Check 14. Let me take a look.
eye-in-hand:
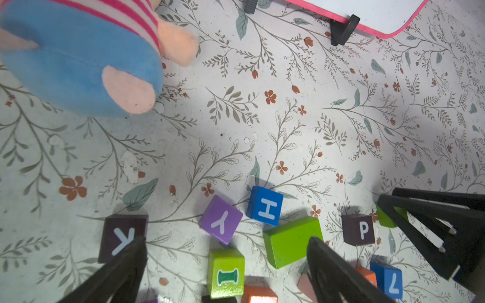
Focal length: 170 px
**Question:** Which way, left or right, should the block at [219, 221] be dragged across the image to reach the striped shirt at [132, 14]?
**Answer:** left

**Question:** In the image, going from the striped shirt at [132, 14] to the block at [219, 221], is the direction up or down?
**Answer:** down

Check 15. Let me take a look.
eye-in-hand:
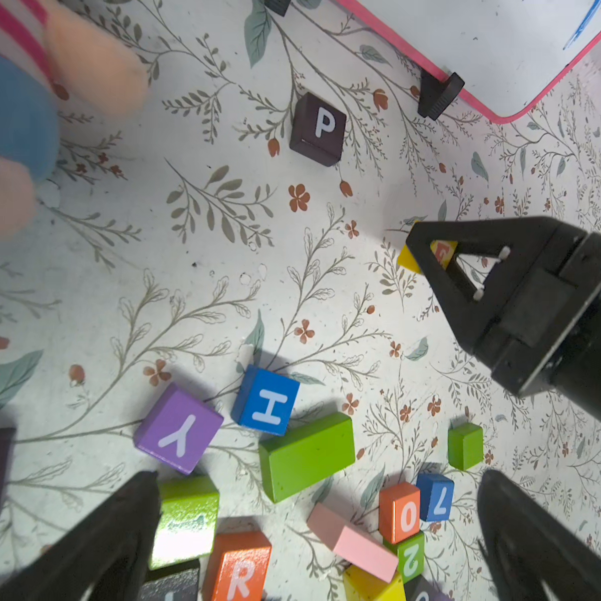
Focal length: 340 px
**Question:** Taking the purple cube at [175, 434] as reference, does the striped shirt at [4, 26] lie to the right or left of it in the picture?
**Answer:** left

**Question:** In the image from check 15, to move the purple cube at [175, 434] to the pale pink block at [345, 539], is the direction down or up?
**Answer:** down

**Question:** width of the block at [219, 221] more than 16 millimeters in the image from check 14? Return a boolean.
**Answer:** true

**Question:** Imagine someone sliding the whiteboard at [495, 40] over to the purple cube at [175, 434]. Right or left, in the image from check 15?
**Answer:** left

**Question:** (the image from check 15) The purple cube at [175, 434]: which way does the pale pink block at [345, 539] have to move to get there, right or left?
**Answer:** left

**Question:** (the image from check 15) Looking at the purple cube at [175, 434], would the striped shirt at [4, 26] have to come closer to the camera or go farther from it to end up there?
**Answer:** farther

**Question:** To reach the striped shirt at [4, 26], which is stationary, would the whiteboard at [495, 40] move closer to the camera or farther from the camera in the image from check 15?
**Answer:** closer

